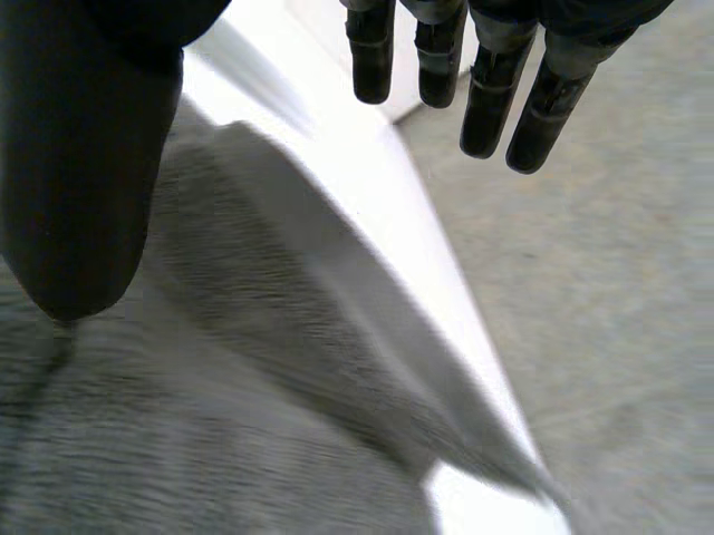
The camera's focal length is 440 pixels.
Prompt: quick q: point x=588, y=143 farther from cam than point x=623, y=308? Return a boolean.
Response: true

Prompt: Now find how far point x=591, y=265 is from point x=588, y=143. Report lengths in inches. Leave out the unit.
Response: 7.2

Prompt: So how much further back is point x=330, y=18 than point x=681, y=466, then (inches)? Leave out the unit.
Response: 6.3

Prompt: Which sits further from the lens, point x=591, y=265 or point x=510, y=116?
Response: point x=510, y=116

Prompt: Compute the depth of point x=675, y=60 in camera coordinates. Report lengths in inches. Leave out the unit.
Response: 23.1

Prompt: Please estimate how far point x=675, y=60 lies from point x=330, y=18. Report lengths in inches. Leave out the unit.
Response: 18.6

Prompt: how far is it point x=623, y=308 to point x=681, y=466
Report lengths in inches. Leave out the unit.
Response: 7.0

